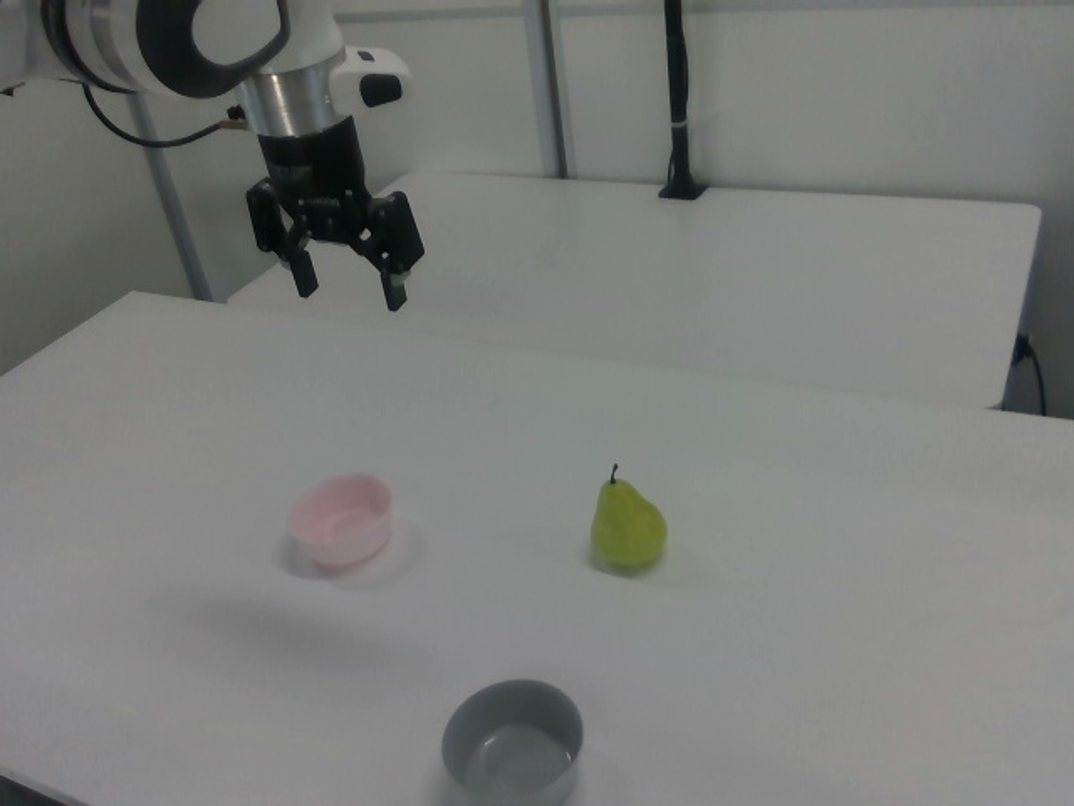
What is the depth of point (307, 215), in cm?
83.2
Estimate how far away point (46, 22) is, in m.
0.672
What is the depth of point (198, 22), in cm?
63.5
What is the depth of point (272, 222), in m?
0.873
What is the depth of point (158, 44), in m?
0.633
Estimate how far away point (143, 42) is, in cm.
63.1
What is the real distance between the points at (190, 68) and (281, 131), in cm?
11.4
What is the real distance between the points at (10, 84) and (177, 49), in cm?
13.0
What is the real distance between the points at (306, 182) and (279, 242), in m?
0.111
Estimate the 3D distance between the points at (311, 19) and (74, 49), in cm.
15.9
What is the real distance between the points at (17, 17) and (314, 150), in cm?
21.1
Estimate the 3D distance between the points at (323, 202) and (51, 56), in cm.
21.9
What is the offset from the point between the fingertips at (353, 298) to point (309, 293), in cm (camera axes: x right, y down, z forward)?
-4.1, -0.6, 1.3
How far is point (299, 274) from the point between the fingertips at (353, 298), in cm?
5.1
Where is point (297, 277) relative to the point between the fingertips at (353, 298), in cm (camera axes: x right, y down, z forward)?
-4.8, -1.7, -0.4
